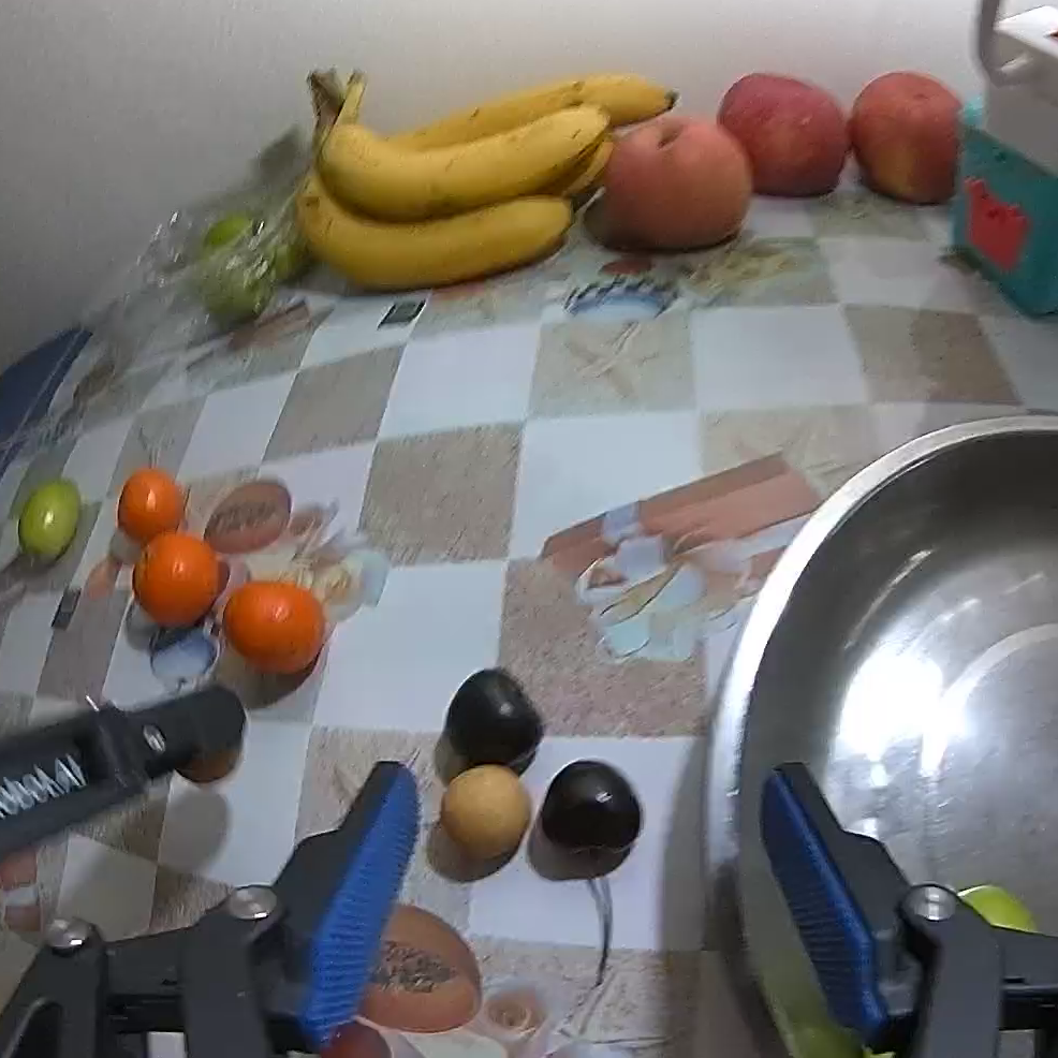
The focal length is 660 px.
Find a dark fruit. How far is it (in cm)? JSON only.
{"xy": [494, 721], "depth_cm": 17.8}
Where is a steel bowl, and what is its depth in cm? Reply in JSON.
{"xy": [1043, 663], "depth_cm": 16.8}
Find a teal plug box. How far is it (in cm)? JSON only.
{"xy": [1048, 237], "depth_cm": 19.3}
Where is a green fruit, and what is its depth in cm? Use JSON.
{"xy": [53, 509], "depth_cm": 28.0}
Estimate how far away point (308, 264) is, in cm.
36.0
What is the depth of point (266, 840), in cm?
19.6
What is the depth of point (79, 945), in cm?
5.7
